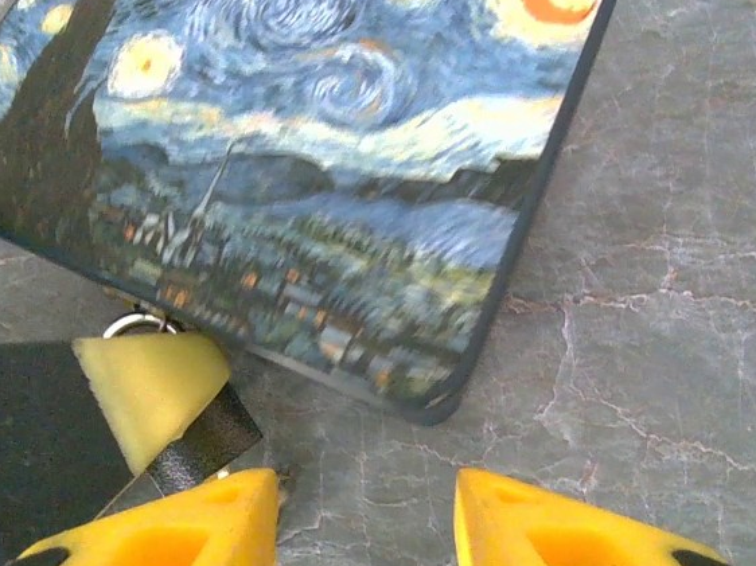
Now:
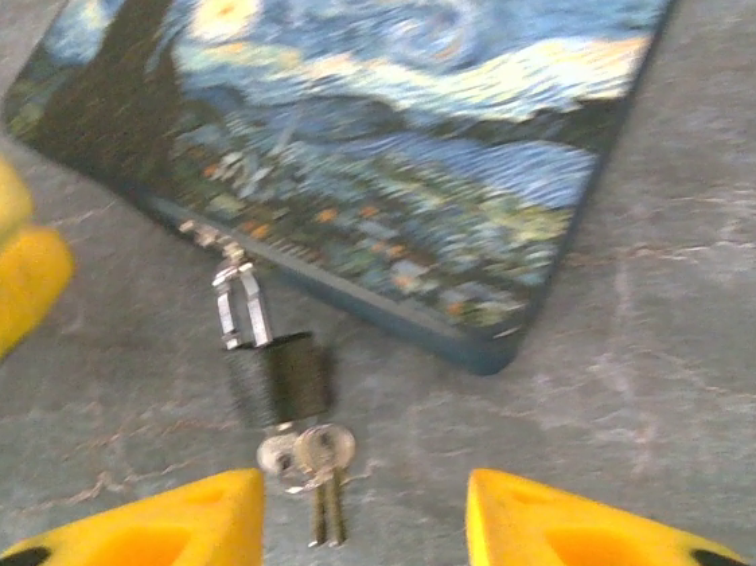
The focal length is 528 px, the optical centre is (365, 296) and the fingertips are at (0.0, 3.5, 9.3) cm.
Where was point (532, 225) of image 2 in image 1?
[458, 286]
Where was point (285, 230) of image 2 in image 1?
[208, 297]
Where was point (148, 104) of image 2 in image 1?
[66, 162]
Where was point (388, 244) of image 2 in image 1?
[313, 310]
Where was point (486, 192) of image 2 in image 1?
[411, 254]
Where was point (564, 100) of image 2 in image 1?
[486, 158]
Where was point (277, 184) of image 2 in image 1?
[200, 248]
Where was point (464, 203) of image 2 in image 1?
[390, 266]
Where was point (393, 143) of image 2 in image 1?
[316, 203]
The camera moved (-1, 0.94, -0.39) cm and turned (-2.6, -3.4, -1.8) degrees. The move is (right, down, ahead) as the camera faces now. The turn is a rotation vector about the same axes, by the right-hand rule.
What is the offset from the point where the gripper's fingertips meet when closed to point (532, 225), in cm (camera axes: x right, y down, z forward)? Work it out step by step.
Match in image 1: (458, 286)
Lens distortion: small
Without the rotation = (458, 286) rotated by (2.6, 3.4, 1.8) degrees = (492, 265)
Shift in x = 492 - 532 = -40 px
Pixels from centre = 492 - 365 = 127 px
Depth = (focal length * move right - pixels from centre * move ahead) / shift = (528 * (-1) - 127 * (-0.39)) / (-40) = (-528 - (-49.53)) / (-40) = -478.47 / (-40) = 12.0 cm
Right of the camera = (x - centre x) * depth / focal length = (532 - 365) * 12.0 / 528 = 3.8 cm
Down from the camera = (y - centre y) * depth / focal length = (225 - 296) * 12.0 / 528 = -1.6 cm
Offset = (right, down, depth) - fingertips = (3.8, -1.6, 12.0) - (0.0, 3.5, 9.3) = (3.8, -5.1, 2.7) cm
Would the fingertips close on that exact spot? no
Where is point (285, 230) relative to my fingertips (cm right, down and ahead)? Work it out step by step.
Match in image 1: (208, 297)
Lens distortion: small
Without the rotation = (208, 297) rotated by (2.6, 3.4, 1.8) degrees = (242, 269)
Shift in x = 242 - 285 = -43 px
Pixels from centre = 242 - 365 = -123 px
Depth = (focal length * move right - pixels from centre * move ahead) / shift = (528 * (-1) - (-123) * (-0.39)) / (-43) = (-528 - 47.97) / (-43) = -575.97 / (-43) = 13.4 cm
Right of the camera = (x - centre x) * depth / focal length = (285 - 365) * 13.4 / 528 = -2.0 cm
Down from the camera = (y - centre y) * depth / focal length = (230 - 296) * 13.4 / 528 = -1.7 cm
Offset = (right, down, depth) - fingertips = (-2.0, -1.7, 13.4) - (0.0, 3.5, 9.3) = (-2.0, -5.2, 4.1) cm
Would the fingertips close on that exact spot? no
